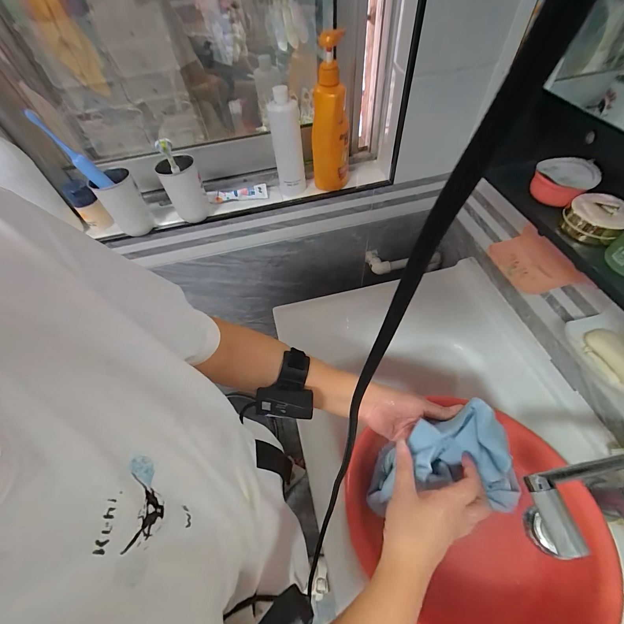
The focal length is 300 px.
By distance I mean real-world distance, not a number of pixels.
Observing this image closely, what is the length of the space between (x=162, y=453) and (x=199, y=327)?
0.131 meters

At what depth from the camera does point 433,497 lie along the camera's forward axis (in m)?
0.311

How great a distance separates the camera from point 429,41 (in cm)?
51.8

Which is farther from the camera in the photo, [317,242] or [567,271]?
[317,242]

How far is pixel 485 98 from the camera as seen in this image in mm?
661

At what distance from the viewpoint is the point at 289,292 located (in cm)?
96.0

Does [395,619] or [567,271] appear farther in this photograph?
[567,271]

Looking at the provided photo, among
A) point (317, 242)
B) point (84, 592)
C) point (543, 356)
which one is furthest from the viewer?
point (317, 242)

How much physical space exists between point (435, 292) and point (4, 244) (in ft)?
2.516

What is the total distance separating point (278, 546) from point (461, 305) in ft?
2.026

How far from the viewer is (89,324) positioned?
0.700 feet

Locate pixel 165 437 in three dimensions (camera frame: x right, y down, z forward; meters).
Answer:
(-0.121, 0.104, 0.251)

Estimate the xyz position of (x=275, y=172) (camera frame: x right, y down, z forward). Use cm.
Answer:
(-9.2, -35.1, 76.3)

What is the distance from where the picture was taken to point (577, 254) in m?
0.415

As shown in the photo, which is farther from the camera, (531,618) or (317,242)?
(317,242)

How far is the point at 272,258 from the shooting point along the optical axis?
831 millimetres

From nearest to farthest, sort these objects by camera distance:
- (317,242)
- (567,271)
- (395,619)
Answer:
(395,619), (567,271), (317,242)

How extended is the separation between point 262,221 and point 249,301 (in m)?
0.300

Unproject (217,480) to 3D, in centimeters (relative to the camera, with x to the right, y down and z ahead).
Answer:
(-8.9, 15.9, 28.5)

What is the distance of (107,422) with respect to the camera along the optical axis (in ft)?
0.680

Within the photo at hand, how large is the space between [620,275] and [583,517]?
36.6cm

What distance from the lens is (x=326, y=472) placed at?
0.526 meters

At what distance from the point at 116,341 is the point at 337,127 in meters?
0.620
